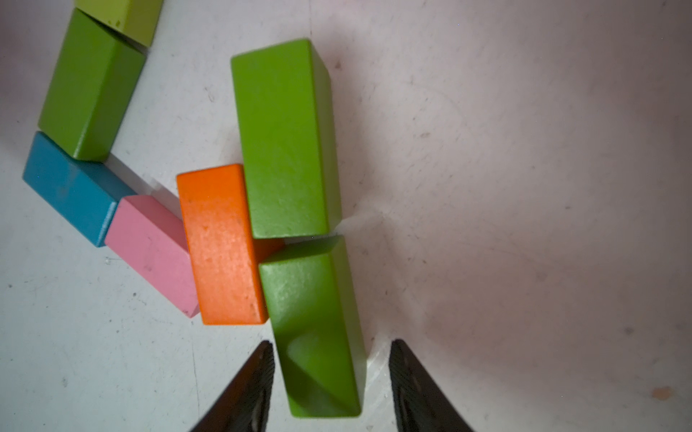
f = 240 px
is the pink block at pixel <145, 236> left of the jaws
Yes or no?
yes
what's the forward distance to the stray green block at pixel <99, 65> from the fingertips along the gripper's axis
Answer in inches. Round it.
3 inches forward.
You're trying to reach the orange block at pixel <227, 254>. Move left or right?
Left, no doubt.
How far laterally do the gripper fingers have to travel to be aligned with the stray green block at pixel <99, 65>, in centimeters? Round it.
11 centimeters left, approximately.
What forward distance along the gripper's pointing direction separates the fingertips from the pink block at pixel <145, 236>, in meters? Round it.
Around 0.04 meters forward.
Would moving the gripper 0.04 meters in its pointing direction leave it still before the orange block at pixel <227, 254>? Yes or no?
no
